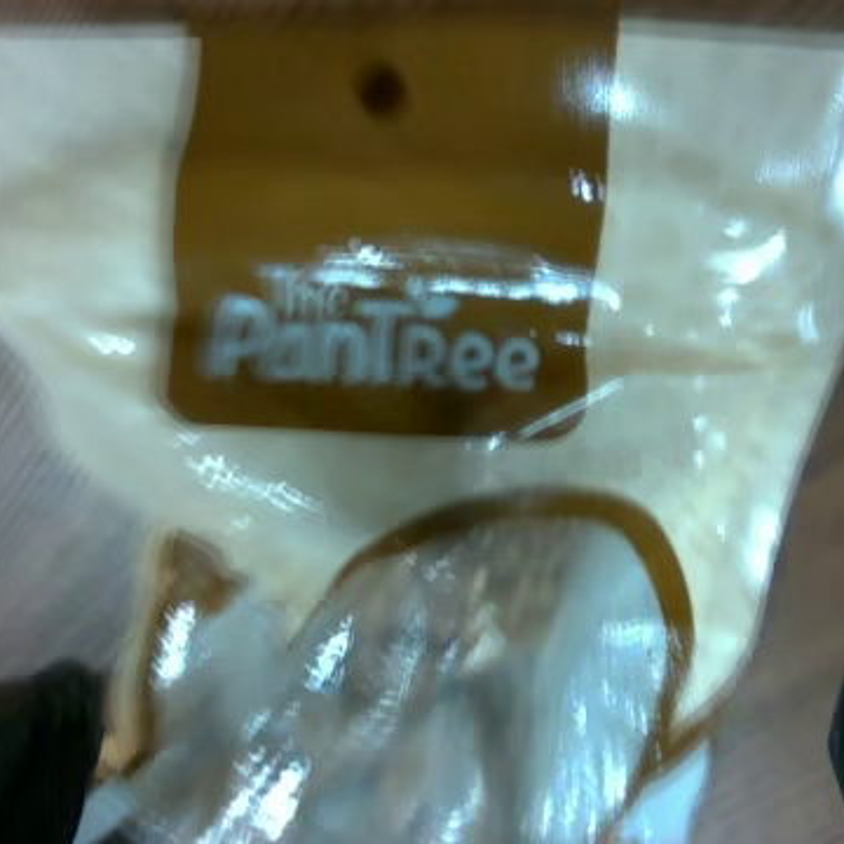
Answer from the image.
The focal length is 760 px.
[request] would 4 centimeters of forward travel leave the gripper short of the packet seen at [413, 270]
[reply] Yes.
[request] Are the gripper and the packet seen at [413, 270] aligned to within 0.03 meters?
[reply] No.
